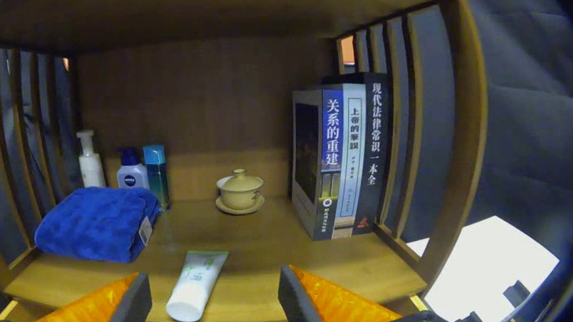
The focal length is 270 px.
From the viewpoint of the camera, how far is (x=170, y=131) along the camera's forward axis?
55.2 centimetres

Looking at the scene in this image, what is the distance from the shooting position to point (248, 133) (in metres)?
0.593

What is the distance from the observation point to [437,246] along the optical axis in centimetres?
30.6

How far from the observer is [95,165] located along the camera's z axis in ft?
1.585

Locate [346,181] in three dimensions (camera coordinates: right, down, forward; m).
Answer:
(0.095, 0.036, 0.420)

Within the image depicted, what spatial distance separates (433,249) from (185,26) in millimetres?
560

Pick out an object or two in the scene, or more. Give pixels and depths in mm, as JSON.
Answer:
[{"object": "table", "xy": [255, 290], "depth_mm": 316}]

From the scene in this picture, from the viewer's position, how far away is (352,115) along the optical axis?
1.292ft

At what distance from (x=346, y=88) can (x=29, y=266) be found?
595mm

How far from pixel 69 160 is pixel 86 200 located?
0.123 m

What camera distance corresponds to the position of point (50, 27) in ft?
0.774

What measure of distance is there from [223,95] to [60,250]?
470mm

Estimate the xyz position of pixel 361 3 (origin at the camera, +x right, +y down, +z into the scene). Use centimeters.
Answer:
(13.0, -25.9, 33.1)

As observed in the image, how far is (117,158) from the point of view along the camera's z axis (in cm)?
53.7

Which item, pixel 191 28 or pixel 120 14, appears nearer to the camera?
pixel 120 14

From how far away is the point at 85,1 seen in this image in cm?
20.4

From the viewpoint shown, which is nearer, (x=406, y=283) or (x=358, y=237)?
(x=406, y=283)

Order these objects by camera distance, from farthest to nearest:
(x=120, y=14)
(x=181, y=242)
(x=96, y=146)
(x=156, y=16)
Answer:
(x=96, y=146), (x=181, y=242), (x=156, y=16), (x=120, y=14)
